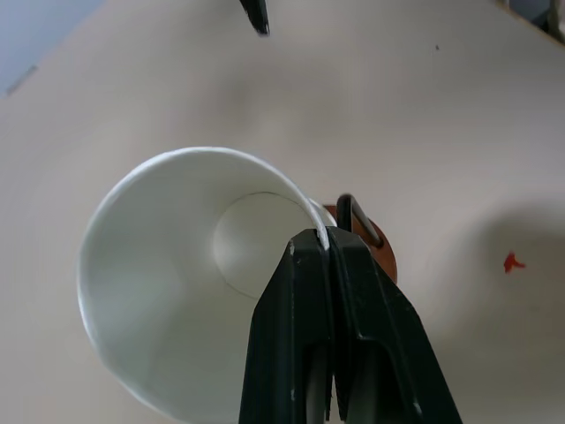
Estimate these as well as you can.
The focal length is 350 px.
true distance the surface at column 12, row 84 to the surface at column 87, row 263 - 56.7 cm
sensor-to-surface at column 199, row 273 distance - 15.4 cm
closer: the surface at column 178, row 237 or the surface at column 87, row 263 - the surface at column 87, row 263
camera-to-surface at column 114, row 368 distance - 9.3 cm
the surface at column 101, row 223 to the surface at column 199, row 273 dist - 6.4 cm
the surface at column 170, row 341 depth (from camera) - 11.4 cm
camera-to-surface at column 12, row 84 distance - 50.2 cm
